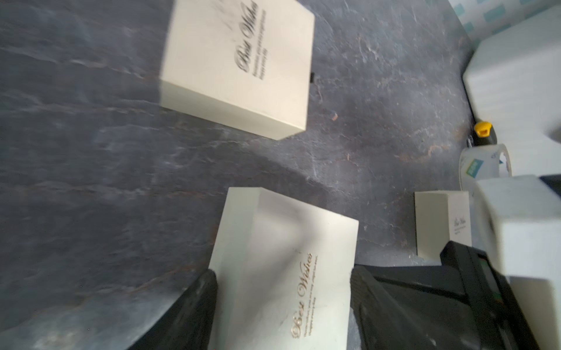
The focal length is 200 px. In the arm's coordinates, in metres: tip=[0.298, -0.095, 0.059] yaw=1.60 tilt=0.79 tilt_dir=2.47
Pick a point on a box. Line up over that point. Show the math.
Box: pixel (273, 242)
Going straight down, the gripper lands at: (280, 278)
Offset right in the image ≈ -0.004 m
Offset up in the image ≈ 0.016 m
Image right, in the arm's axes = (cos(yaw), sin(yaw)) = (cos(1.60), sin(1.60)) = (-0.029, 1.000)
Image up, in the arm's axes = (-sin(yaw), cos(yaw)) = (-1.000, -0.029)
Move = offset right · image right + offset up · image up = -0.004 · (-0.029, 1.000) + 0.016 · (-1.000, -0.029) = (-0.016, -0.004) m
New position = tip + move = (0.298, -0.095) + (-0.016, -0.004) = (0.282, -0.099) m
Length of the move = √((-0.016)² + (-0.004)²) = 0.016 m
Lined up before the move (within 0.02 m)? 0.016 < 0.02, so yes
